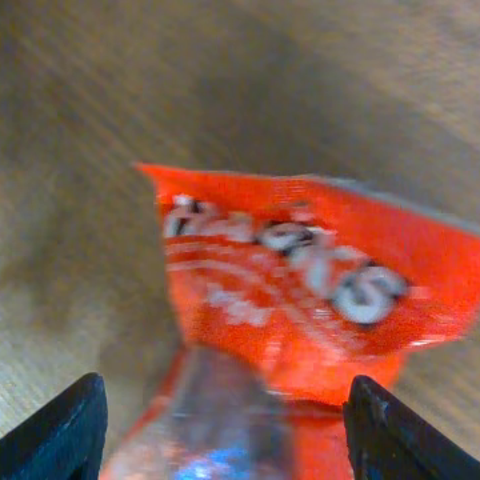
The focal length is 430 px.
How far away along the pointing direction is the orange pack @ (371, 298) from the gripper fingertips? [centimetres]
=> Around 4.5 cm forward.
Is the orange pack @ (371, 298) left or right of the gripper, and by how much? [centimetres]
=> That's 4.6 cm to the right.
